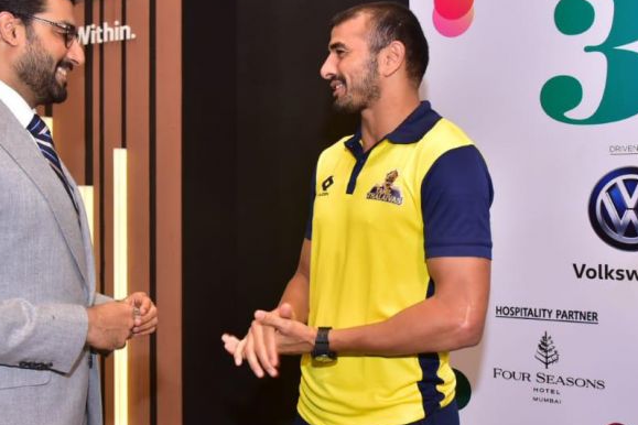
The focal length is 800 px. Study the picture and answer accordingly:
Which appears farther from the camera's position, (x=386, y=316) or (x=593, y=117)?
(x=593, y=117)

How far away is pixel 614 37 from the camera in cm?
219

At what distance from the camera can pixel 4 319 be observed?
147 centimetres

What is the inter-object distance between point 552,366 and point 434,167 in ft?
3.10

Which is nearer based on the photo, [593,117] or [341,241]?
[341,241]

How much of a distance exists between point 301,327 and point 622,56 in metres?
1.21

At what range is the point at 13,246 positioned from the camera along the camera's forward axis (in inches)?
61.8

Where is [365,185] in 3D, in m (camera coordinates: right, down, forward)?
(0.10, -0.06, 1.79)

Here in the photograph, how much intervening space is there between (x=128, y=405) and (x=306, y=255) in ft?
4.31

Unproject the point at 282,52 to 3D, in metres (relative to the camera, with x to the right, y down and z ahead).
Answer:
(-0.14, -0.60, 2.99)

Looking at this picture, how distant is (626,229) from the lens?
7.20 feet

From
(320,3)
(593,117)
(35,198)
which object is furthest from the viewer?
(320,3)

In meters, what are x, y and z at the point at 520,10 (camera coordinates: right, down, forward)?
(0.59, -0.60, 2.34)

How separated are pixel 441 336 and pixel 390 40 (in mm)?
715

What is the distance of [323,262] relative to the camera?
1.87 m

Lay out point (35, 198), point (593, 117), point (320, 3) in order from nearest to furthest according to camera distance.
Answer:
point (35, 198) < point (593, 117) < point (320, 3)

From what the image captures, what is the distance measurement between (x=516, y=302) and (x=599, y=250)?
0.96 ft

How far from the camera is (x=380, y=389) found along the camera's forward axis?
1.69 meters

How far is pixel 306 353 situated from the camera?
1795mm

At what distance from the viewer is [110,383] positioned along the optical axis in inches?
121

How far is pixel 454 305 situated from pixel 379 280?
0.20m

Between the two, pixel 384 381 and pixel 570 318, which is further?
pixel 570 318

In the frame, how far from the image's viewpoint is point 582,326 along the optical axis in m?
2.26
